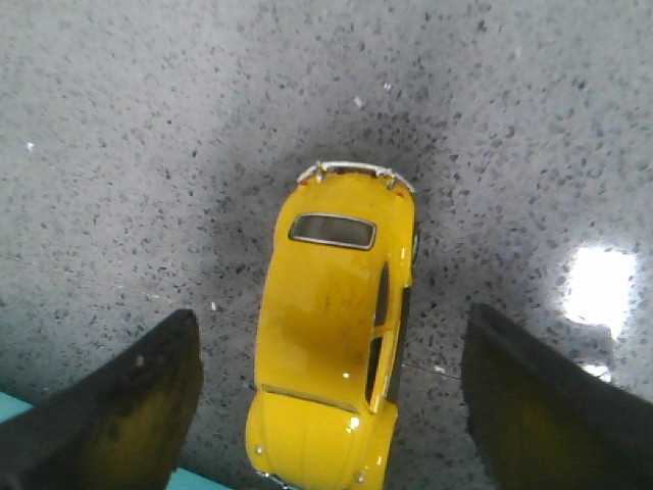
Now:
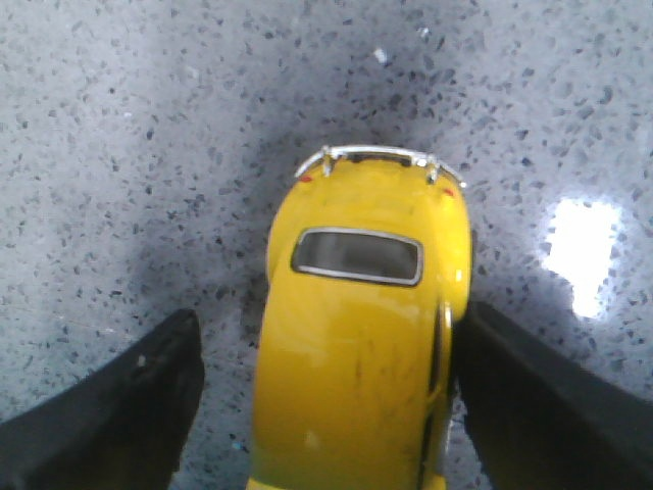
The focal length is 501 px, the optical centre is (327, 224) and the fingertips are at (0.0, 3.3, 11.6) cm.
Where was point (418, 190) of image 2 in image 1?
[379, 192]
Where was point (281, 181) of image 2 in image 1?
[286, 187]
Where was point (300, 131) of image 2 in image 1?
[301, 152]
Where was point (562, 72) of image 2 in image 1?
[481, 116]
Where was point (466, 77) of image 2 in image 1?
[416, 117]
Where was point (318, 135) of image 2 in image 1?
[313, 155]
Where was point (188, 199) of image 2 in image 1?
[219, 200]
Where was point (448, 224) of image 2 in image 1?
[398, 215]
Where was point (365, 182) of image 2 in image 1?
[343, 185]
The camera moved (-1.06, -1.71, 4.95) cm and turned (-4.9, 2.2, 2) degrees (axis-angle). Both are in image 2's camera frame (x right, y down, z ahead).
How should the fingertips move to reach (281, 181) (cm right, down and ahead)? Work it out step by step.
Match in image 1: (286, 187)
Lens distortion: small
Corrected for the turn = (286, 187) rotated by (4.9, -2.2, -2) degrees = (264, 145)
Shift in y = 145 − 181 = -36 px
Pixels from centre = 145 − 224 = -79 px
Depth = (focal length × move down − pixels from centre × move ahead) ÷ shift = (501 × (-1.71) − (-79) × 4.95) ÷ (-36) = (-856.71 − (-391.05)) ÷ (-36) = -465.66 ÷ (-36) = 12.9 cm
Right of the camera = (x − centre x) × depth ÷ focal length = (281 − 327) × 12.9 ÷ 501 = -1.2 cm
Down from the camera = (y − centre y) × depth ÷ focal length = (181 − 224) × 12.9 ÷ 501 = -1.1 cm
Offset = (right, down, depth) − fingertips = (-1.2, -1.1, 12.9) − (0.0, 3.3, 11.6) = (-1.2, -4.4, 1.3) cm
Between the fingers? no
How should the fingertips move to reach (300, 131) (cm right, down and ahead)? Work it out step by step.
Match in image 1: (301, 152)
Lens distortion: small
Corrected for the turn = (301, 152) rotated by (4.9, -2.2, -2) degrees = (278, 109)
Shift in x = 278 − 300 = -22 px
Pixels from centre = 278 − 327 = -49 px
Depth = (focal length × move right − pixels from centre × move ahead) ÷ shift = (501 × (-1.06) − (-49) × 4.95) ÷ (-22) = (-531.06 − (-242.55)) ÷ (-22) = -288.51 ÷ (-22) = 13.1 cm
Right of the camera = (x − centre x) × depth ÷ focal length = (300 − 327) × 13.1 ÷ 501 = -0.7 cm
Down from the camera = (y − centre y) × depth ÷ focal length = (131 − 224) × 13.1 ÷ 501 = -2.4 cm
Offset = (right, down, depth) − fingertips = (-0.7, -2.4, 13.1) − (0.0, 3.3, 11.6) = (-0.7, -5.7, 1.5) cm
Between the fingers? no
